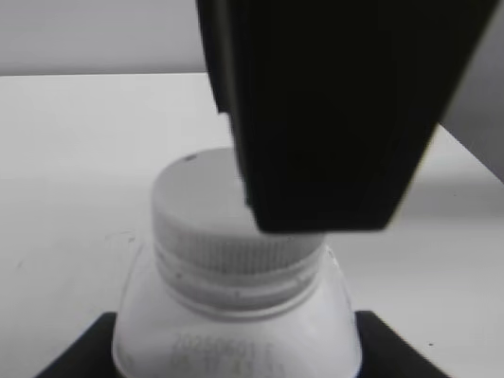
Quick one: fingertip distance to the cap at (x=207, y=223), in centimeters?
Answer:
4.5 cm
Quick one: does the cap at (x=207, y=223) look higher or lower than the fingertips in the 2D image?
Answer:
higher
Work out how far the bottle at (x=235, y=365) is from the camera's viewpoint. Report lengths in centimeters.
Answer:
9.5 cm
